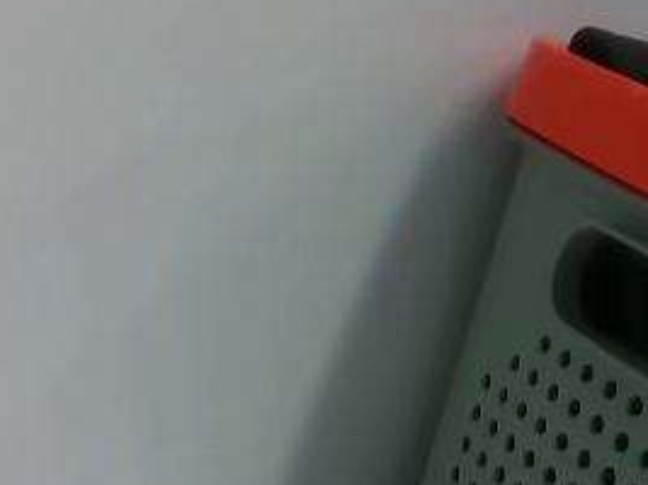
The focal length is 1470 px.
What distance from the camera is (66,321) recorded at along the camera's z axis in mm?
375

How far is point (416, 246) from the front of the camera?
43.2cm

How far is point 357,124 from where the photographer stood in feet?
1.316

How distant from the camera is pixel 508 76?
1.395 ft

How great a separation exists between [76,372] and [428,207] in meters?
0.113

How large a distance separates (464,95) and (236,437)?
0.383 feet

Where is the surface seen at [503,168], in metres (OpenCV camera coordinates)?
(0.053, -0.022, 0.438)

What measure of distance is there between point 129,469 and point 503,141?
144 millimetres

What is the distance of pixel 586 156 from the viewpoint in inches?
14.63

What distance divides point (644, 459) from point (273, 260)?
4.45 inches

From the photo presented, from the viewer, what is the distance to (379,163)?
41.1 cm

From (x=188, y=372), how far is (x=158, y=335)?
16mm

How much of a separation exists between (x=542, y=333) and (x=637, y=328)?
3.0cm

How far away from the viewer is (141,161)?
1.210 ft

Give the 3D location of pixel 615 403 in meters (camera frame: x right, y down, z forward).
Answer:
(0.074, 0.041, 0.372)

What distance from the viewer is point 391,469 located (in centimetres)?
46.2

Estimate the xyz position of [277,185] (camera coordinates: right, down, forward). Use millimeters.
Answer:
(-12, -15, 394)

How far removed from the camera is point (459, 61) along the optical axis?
41.3 cm
